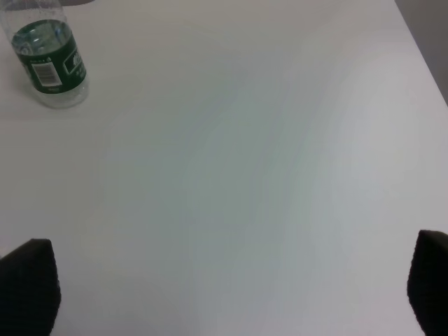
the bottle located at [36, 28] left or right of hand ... left
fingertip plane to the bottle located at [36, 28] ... 31 cm
